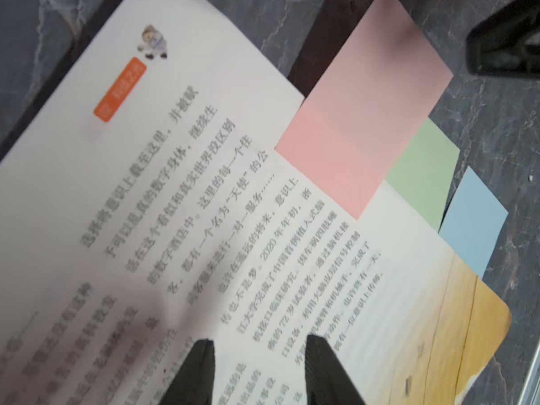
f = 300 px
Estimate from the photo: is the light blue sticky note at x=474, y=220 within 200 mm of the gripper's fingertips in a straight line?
yes
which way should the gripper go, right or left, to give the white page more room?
right
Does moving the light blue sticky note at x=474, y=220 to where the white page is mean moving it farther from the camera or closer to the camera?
closer
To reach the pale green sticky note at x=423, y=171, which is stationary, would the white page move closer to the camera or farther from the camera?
farther
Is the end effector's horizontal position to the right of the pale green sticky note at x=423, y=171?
no
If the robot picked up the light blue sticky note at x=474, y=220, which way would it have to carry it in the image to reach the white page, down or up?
down
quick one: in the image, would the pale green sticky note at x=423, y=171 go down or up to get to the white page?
down
